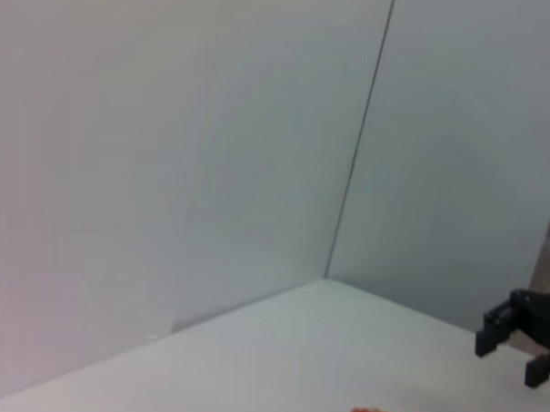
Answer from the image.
From the lens, the point at (432, 346) is about 0.747 m away.
From the lens, the point at (349, 383) is about 0.596 m away.
From the lens, the point at (293, 278) is about 0.847 m away.
From the lens, the point at (245, 13) is about 0.571 m away.
From the lens, the point at (236, 395) is about 0.527 m away.
From the lens, the point at (230, 312) is about 0.716 m away.
